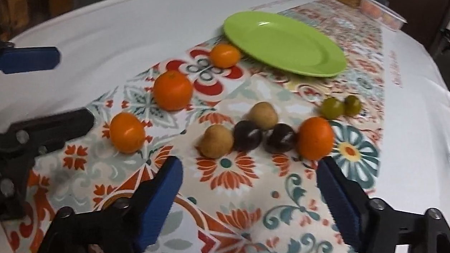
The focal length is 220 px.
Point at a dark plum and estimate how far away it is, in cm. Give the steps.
Position in the image: (248, 135)
Edge pixels: (247, 120), (247, 152)
Span in pixels = 152 - 120 = 32 px
Actual span: about 2.8 cm
Distance from the camera = focal length * actual span / span in pixels = 220 * 2.8 / 32 = 19.2 cm
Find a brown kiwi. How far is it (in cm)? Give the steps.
Position in the image: (214, 142)
Edge pixels: (207, 158), (226, 128)
Span in pixels = sqrt((226 - 207)^2 + (158 - 128)^2) = 36 px
Actual span: about 3.0 cm
Distance from the camera = focal length * actual span / span in pixels = 220 * 3.0 / 36 = 18.3 cm
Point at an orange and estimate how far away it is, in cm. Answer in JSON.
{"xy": [314, 132], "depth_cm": 18.7}
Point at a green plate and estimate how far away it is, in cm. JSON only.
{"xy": [284, 42], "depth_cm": 38.1}
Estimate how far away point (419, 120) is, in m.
0.317
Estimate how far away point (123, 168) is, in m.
0.151
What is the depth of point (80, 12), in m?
0.333
